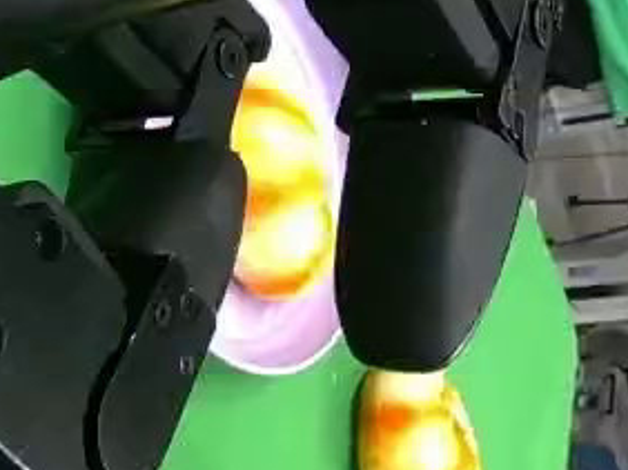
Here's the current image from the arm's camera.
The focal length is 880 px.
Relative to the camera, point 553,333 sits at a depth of 82 cm.
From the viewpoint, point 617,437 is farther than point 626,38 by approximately 213 cm.
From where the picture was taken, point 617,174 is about 423 cm away.
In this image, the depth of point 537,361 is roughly 76 cm.
